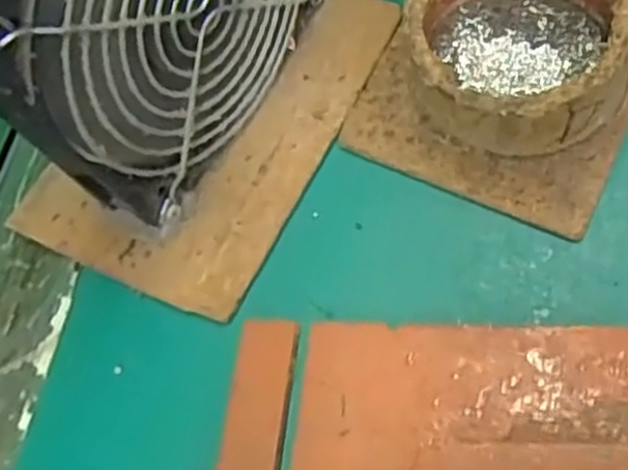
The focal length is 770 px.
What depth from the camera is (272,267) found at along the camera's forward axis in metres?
0.286

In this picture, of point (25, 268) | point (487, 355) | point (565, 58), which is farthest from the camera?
point (25, 268)

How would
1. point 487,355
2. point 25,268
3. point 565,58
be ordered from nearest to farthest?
point 487,355, point 565,58, point 25,268

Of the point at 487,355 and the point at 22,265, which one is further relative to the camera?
the point at 22,265

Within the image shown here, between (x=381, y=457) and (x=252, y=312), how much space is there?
6.7 cm

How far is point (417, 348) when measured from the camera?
0.848 feet

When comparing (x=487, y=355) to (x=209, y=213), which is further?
(x=209, y=213)

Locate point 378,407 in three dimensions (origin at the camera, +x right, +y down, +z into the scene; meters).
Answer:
(0.022, 0.053, 0.255)

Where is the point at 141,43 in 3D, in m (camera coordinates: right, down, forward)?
(-0.051, -0.058, 0.241)

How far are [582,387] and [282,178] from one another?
131mm

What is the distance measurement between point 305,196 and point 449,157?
0.180ft

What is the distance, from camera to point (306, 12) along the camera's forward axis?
0.321 metres

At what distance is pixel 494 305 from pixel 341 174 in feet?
0.251

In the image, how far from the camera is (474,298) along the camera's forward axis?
0.871 ft

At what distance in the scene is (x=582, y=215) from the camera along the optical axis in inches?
10.41

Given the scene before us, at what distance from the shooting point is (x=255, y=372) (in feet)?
0.887

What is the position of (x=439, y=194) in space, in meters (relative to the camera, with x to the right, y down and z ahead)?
(0.046, -0.015, 0.284)

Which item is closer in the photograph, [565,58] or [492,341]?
[492,341]

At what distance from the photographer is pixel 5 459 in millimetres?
289

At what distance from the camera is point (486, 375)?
0.821 ft

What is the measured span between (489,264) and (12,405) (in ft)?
0.541

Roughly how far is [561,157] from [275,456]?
137 mm

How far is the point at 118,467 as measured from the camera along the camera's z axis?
275mm
